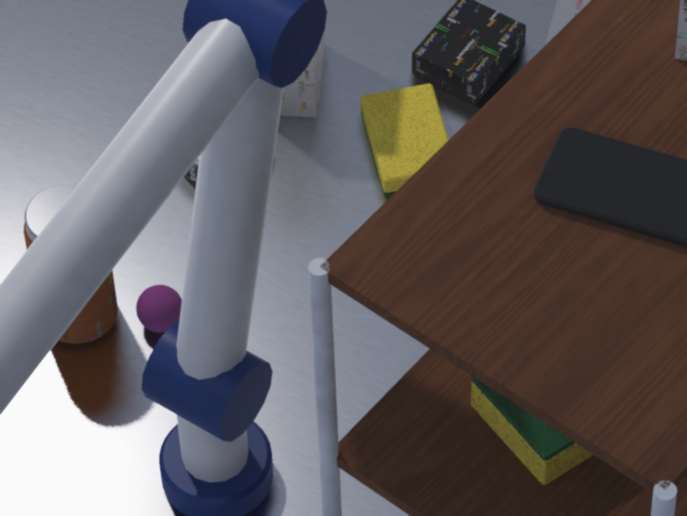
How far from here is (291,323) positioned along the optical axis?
269.6 centimetres

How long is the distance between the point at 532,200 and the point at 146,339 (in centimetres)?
63.1

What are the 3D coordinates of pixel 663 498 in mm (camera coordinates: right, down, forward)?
(214, 161, 1998)

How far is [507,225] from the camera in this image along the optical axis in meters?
2.141

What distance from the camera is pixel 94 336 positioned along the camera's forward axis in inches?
105.52

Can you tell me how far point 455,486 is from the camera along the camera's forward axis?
2290 mm

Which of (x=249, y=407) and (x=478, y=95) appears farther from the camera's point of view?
(x=478, y=95)

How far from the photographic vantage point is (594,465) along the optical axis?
2.298 meters

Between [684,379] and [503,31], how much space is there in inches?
33.95

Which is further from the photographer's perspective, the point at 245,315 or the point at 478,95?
the point at 478,95

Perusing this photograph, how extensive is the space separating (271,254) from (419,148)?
173mm

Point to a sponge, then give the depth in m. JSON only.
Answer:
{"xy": [402, 132], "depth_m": 2.795}

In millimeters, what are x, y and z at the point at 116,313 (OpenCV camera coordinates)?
(-205, 50, 2694)

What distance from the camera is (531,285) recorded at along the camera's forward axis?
210.8 centimetres

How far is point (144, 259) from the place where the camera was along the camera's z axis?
2.744m

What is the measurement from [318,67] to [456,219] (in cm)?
70.8

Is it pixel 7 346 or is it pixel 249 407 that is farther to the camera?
pixel 249 407

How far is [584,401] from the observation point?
6.716ft
